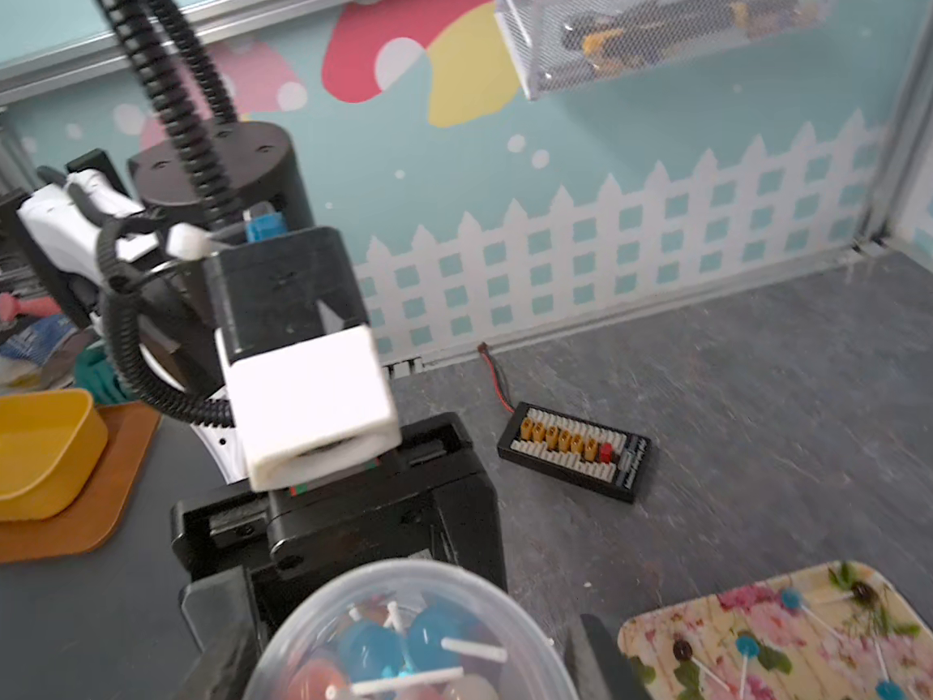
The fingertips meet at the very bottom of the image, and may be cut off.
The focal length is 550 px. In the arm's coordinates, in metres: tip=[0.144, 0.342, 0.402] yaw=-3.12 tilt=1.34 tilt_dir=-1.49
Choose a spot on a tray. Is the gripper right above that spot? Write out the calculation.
Tray: at (728, 695)
Going straight down, the gripper lands at: (401, 669)
Gap right in the picture ~ 0.168 m
Gap up in the picture ~ 0.122 m (measured parallel to the ground, though from here the point appears below the landing spot)
Picture right, in the arm's axes = (cos(yaw), sin(yaw)) = (cos(-3.12), sin(-3.12)) = (-1.000, -0.022)
Picture up, in the arm's axes = (-sin(yaw), cos(yaw)) = (0.022, -1.000)
Move = gap right * picture right + gap up * picture up = 0.168 * (-1.000, -0.022) + 0.122 * (0.022, -1.000) = (-0.165, -0.126) m
New position = tip + move = (0.144, 0.342) + (-0.165, -0.126) = (-0.021, 0.216) m
Length of the move = sqrt((-0.165)**2 + (-0.126)**2) = 0.208 m
Lined up (within 0.02 m)? 0.208 >= 0.02, so no
